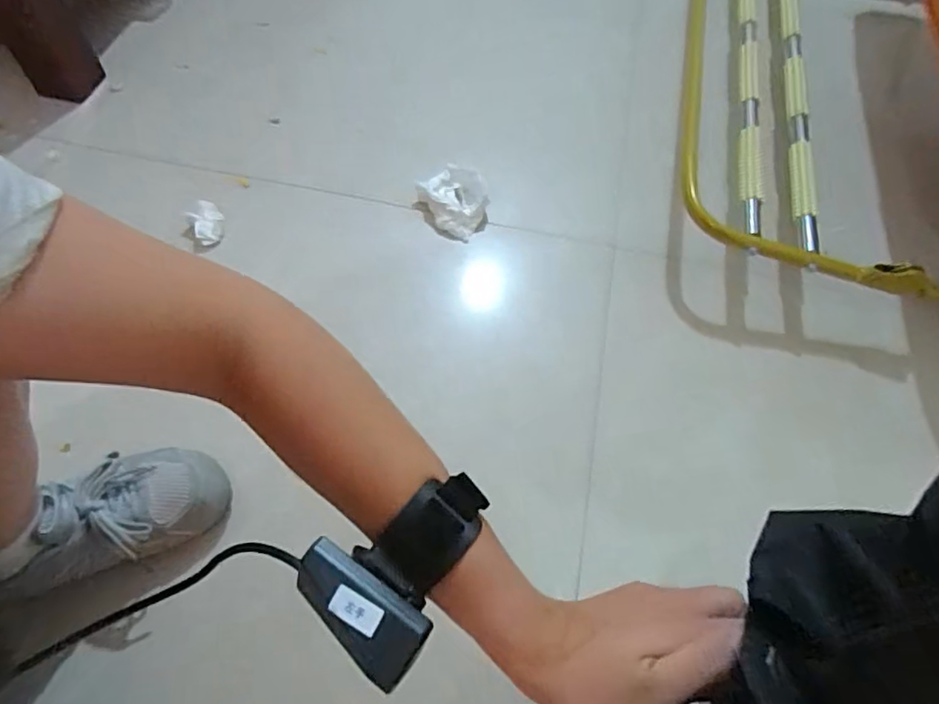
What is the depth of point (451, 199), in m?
0.78
